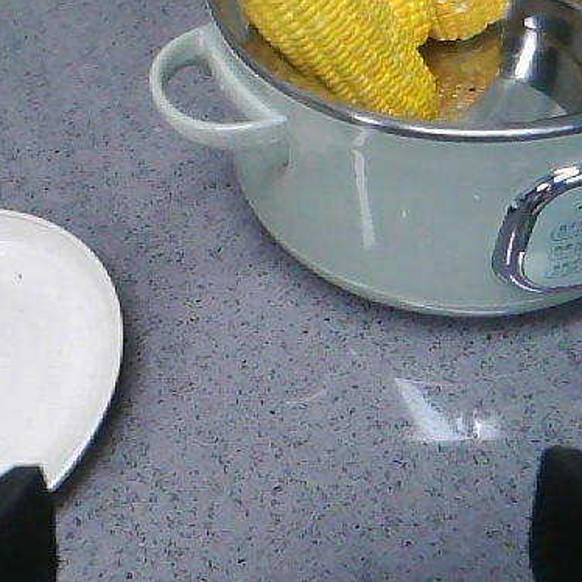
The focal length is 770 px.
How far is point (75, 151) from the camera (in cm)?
48.0
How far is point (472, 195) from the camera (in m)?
0.29
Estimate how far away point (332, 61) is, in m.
0.32
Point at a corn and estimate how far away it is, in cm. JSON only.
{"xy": [332, 24], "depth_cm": 30.4}
